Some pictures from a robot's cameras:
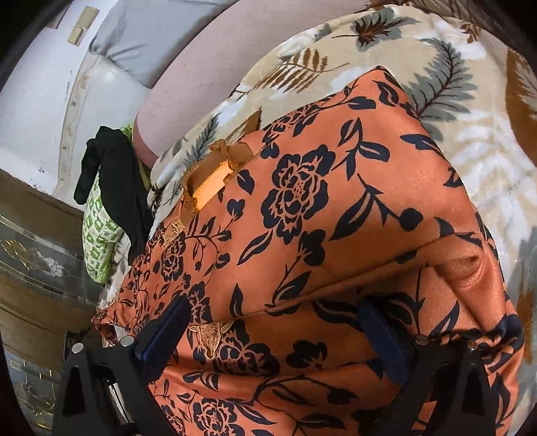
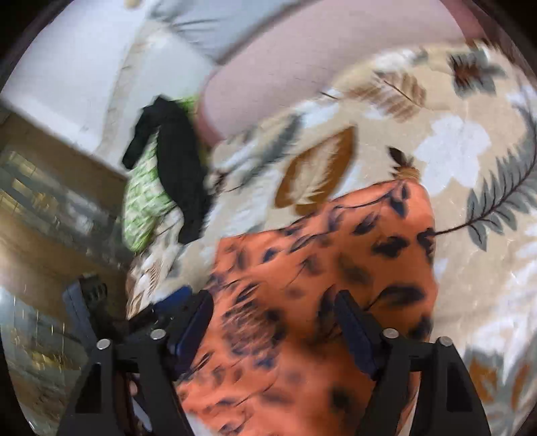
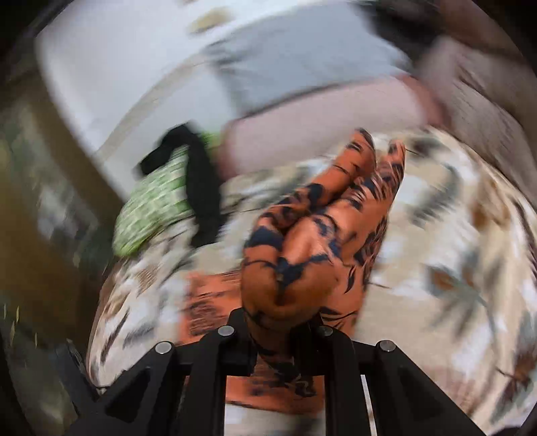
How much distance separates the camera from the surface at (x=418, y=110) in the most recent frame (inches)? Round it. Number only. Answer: 16
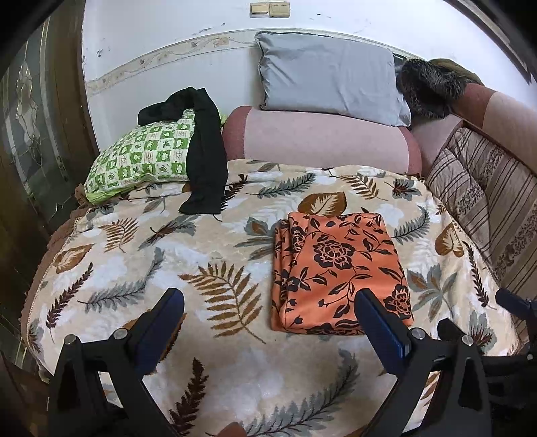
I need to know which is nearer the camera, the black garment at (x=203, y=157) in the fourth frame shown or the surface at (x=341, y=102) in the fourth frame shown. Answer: black garment at (x=203, y=157) in the fourth frame shown
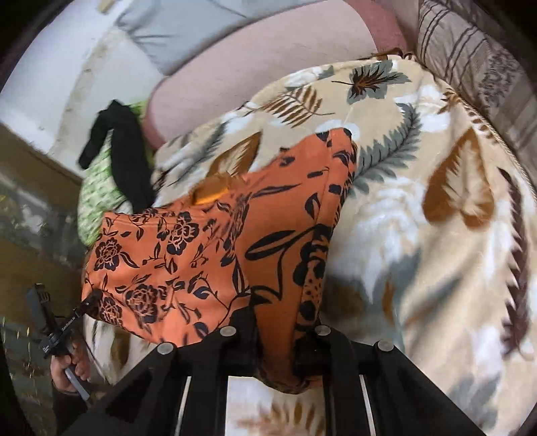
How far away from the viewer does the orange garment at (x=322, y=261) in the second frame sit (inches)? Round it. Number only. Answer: 7
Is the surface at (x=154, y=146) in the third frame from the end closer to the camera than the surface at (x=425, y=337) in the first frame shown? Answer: nope
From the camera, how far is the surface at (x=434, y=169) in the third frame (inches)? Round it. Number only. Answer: 14
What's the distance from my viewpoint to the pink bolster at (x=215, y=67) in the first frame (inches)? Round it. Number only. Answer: 12
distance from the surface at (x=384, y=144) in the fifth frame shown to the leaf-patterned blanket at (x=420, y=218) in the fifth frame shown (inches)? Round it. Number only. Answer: 5
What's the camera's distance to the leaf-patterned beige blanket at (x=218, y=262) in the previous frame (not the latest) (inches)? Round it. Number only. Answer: 16
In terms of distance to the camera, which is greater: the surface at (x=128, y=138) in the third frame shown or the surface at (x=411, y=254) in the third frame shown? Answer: surface at (x=128, y=138) in the third frame shown
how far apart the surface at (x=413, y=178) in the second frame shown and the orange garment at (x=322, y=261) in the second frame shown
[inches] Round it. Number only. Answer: 5
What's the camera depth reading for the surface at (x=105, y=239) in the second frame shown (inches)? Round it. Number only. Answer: 37
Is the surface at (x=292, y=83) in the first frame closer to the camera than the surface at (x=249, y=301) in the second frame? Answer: nope
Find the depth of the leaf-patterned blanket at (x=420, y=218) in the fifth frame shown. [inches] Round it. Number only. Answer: 7
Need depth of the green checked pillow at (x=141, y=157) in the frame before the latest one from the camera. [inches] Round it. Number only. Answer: 20
